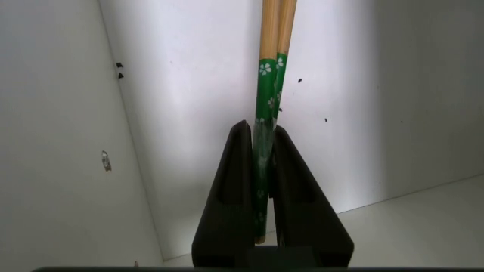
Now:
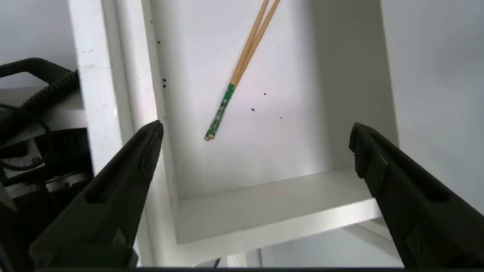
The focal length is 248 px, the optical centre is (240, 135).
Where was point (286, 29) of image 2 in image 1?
out of view
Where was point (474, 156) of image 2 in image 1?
out of view
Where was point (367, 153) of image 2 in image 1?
on the gripper
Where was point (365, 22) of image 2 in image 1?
out of view
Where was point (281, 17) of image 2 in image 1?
out of view
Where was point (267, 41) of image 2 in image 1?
out of view
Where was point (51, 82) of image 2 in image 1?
out of view
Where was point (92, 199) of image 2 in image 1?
on the gripper
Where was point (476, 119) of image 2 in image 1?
out of view
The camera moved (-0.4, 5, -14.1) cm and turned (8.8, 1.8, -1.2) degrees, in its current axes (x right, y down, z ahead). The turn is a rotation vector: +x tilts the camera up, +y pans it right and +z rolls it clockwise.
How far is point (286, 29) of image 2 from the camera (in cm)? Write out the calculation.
Same point in image 1: out of view, so can't triangulate
Depth by eye ≈ 31.4 cm
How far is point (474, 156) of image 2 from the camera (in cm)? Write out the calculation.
Same point in image 1: out of view, so can't triangulate
Depth by eye ≈ 12.5 cm
